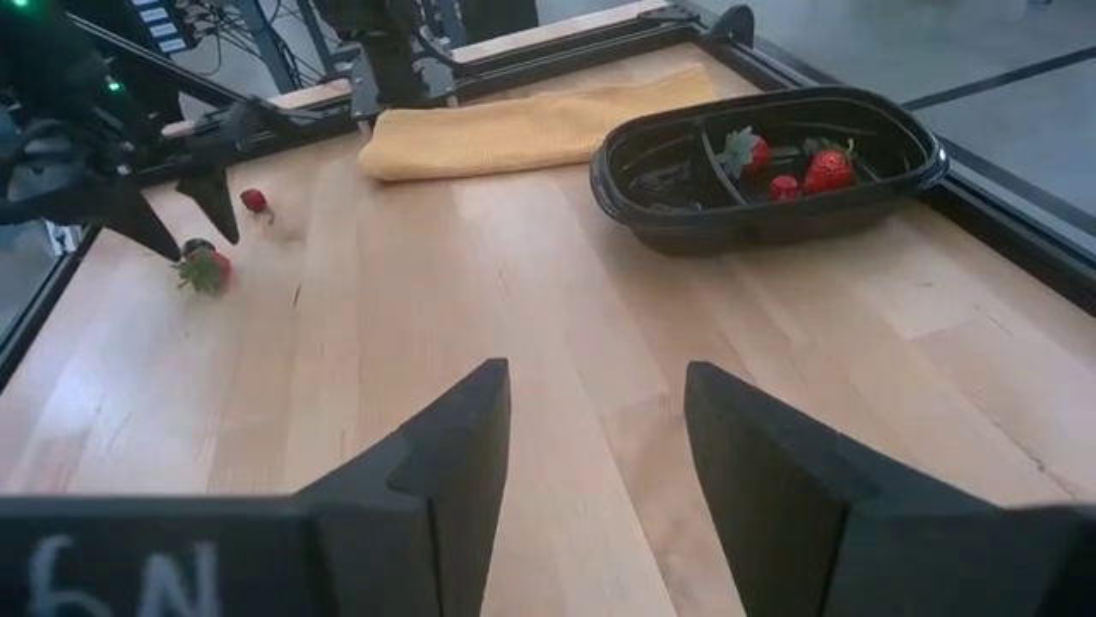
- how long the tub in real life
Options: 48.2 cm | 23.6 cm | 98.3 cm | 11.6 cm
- 23.6 cm
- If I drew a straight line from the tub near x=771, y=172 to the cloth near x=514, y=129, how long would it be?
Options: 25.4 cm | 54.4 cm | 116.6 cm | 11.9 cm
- 25.4 cm
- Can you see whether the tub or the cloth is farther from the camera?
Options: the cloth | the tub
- the cloth
